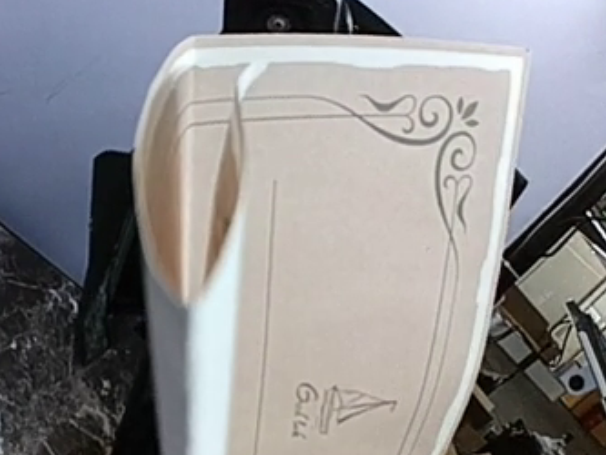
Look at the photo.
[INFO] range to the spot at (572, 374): 84 cm
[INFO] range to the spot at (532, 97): 71 cm
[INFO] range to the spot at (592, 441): 484 cm
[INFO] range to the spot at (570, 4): 67 cm
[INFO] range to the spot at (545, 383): 86 cm
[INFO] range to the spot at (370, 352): 14 cm
